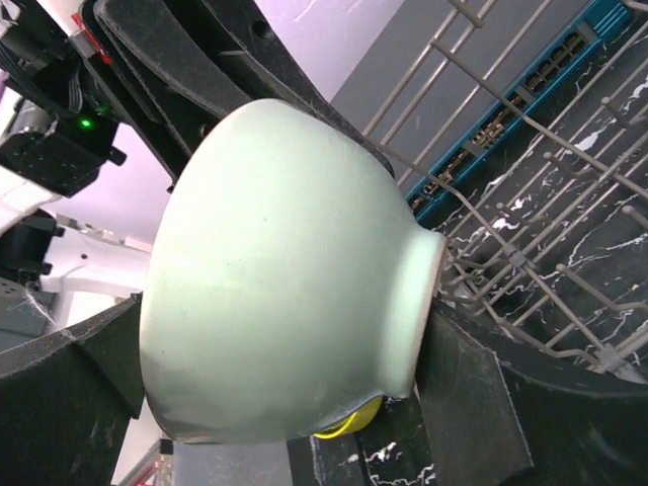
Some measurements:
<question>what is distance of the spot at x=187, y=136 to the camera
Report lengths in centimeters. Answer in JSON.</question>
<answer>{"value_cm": 18.9}</answer>
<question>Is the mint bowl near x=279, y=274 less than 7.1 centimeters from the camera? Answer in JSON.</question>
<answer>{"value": false}</answer>
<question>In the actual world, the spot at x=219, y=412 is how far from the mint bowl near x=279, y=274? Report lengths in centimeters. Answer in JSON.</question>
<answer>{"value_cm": 3.9}</answer>
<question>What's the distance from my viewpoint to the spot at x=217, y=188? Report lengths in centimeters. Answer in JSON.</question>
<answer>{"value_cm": 10.6}</answer>
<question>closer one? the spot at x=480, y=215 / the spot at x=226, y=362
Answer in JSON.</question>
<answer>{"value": "spot at x=226, y=362"}</answer>
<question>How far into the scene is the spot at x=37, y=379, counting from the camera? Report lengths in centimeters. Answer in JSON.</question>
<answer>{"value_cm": 7.6}</answer>
